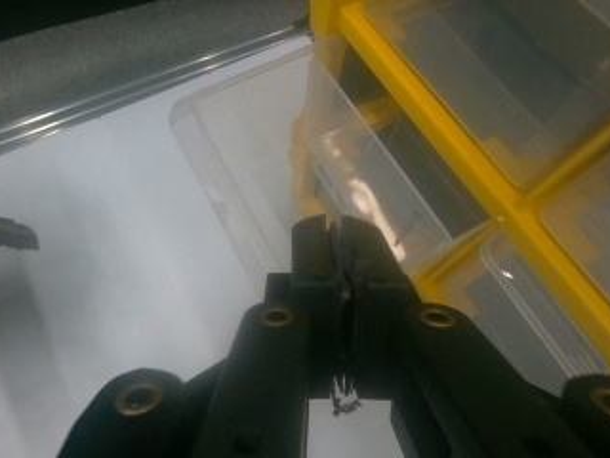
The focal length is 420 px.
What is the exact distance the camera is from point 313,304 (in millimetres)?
79

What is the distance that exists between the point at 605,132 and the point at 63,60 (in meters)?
1.308

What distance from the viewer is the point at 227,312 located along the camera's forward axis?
1.136 ft

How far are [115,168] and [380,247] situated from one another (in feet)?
1.204

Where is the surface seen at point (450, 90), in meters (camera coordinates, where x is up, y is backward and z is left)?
(0.055, -0.165, -0.057)

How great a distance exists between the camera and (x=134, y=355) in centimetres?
32.7

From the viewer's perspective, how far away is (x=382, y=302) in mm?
77

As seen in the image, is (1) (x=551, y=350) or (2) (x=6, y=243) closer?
(1) (x=551, y=350)

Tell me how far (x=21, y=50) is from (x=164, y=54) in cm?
38.9

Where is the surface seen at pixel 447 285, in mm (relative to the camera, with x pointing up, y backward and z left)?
(-31, -232, -78)

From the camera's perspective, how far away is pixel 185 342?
1.097ft

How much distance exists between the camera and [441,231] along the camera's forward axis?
17.5 cm

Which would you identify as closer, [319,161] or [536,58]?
[536,58]

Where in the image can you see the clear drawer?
[269,163]

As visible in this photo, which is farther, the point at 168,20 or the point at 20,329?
the point at 168,20

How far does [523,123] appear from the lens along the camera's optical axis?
0.144 meters

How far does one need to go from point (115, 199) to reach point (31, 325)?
0.416 feet

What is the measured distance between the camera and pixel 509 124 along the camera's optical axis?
149 millimetres
